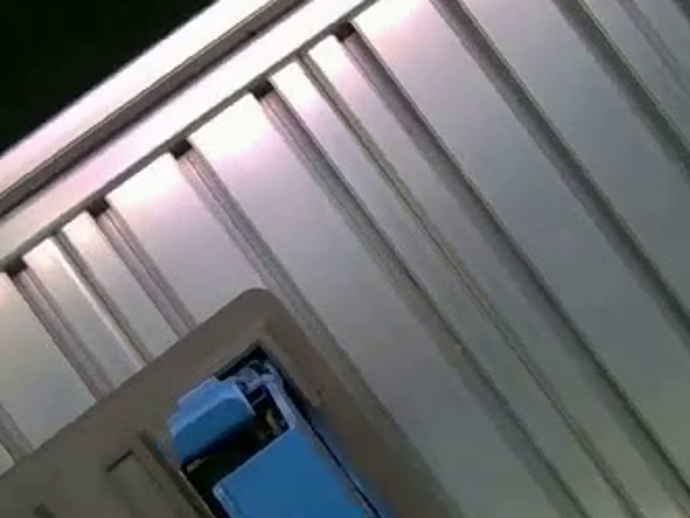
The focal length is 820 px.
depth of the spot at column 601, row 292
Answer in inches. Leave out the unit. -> 12.9
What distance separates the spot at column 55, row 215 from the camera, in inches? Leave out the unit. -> 12.4
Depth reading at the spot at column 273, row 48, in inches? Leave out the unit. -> 12.8
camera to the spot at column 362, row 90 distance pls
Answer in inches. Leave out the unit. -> 12.9
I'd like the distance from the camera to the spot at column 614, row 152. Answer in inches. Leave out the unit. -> 13.1
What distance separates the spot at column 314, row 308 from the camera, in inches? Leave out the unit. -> 12.6
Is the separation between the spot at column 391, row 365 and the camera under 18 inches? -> Yes
